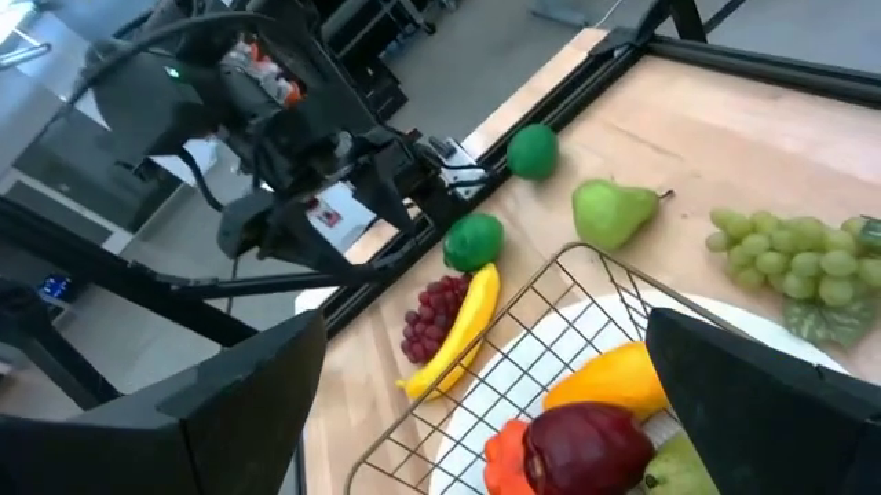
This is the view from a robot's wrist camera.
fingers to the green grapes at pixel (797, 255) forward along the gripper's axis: 20.0 cm
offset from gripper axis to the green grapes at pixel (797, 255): right: 24.4 cm, then down: 5.9 cm
